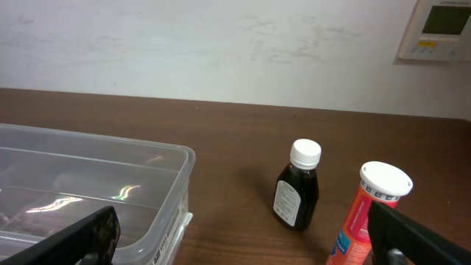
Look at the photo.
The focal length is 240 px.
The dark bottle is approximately 0.046 metres in width.
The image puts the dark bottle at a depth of 0.260 metres.
